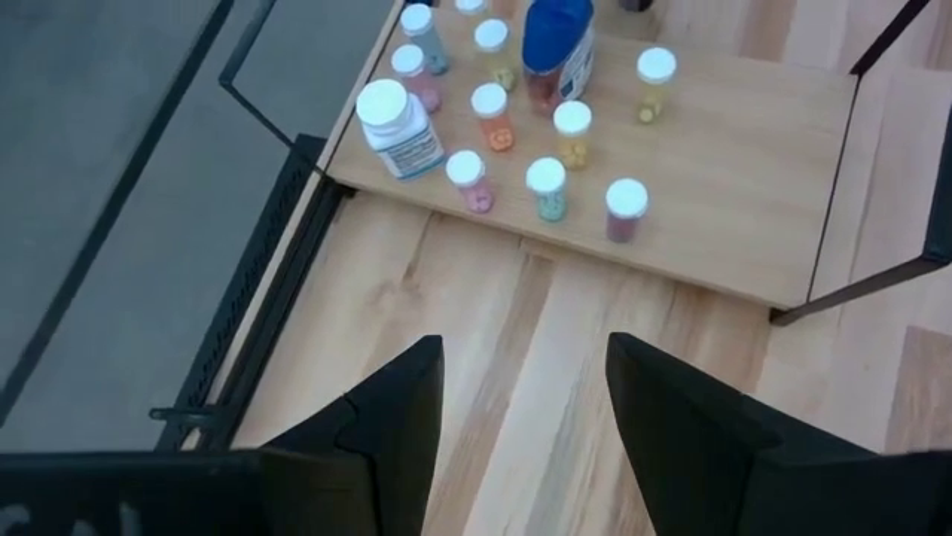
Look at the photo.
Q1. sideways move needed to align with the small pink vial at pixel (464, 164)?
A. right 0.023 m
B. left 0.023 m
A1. B. left 0.023 m

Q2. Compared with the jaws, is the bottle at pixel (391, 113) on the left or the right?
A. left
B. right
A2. A. left

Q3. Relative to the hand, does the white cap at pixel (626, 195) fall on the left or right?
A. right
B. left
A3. A. right

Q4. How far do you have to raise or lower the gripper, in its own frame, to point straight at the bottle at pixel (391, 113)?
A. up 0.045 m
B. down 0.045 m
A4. A. up 0.045 m

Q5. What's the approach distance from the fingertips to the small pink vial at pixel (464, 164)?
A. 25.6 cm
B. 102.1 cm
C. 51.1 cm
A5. A. 25.6 cm

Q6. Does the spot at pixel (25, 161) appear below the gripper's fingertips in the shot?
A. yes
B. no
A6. B. no

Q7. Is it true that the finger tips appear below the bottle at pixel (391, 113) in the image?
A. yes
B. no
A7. A. yes

